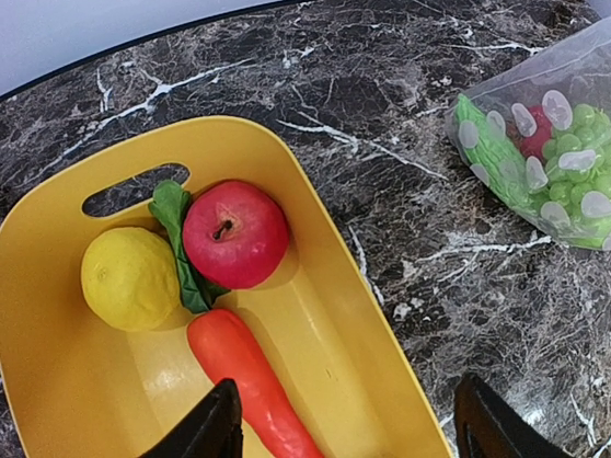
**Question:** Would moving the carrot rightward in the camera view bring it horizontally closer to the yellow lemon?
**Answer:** No

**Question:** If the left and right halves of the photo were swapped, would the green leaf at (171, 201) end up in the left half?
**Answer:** No

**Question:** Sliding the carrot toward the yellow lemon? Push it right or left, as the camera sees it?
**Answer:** Left

